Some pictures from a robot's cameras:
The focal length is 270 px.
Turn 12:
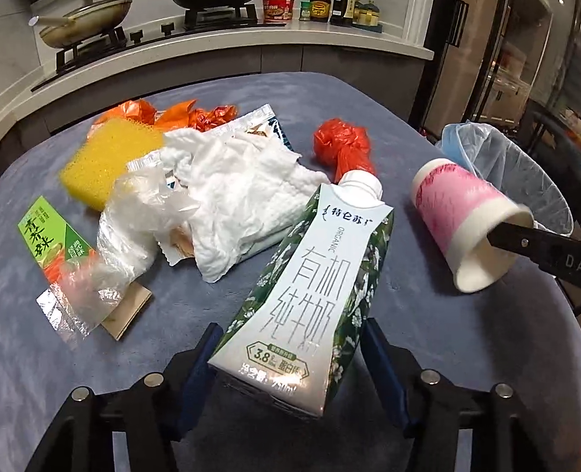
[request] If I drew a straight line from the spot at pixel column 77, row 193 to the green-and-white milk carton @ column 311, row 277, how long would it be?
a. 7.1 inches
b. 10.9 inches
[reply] a. 7.1 inches
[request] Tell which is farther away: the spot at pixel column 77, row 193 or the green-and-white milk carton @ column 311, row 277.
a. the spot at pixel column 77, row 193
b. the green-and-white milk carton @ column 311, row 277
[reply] a. the spot at pixel column 77, row 193
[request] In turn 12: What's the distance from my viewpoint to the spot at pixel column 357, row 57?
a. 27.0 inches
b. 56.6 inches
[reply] a. 27.0 inches
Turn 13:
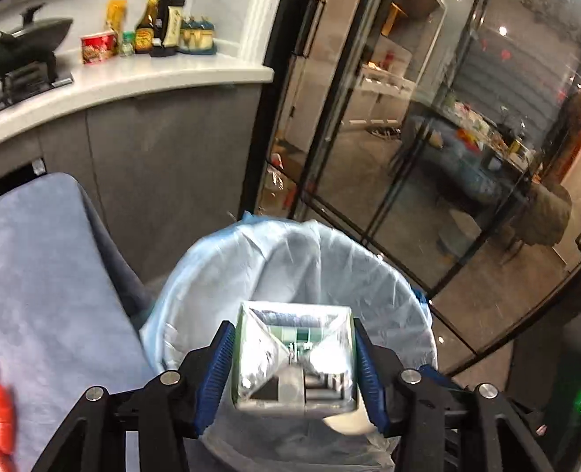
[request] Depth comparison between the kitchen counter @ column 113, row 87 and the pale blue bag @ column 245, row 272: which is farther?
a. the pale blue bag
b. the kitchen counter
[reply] b. the kitchen counter
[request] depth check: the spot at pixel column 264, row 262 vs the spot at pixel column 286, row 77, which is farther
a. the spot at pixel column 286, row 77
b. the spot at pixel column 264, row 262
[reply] a. the spot at pixel column 286, row 77
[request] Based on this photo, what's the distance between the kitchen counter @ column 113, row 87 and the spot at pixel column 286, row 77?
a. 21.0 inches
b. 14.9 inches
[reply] a. 21.0 inches
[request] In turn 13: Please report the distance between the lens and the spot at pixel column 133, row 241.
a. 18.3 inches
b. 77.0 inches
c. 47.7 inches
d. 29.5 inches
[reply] d. 29.5 inches
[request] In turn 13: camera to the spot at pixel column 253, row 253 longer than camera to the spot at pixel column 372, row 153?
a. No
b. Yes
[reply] a. No
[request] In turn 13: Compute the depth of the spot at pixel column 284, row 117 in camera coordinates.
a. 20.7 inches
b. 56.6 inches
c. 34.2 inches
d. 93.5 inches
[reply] c. 34.2 inches
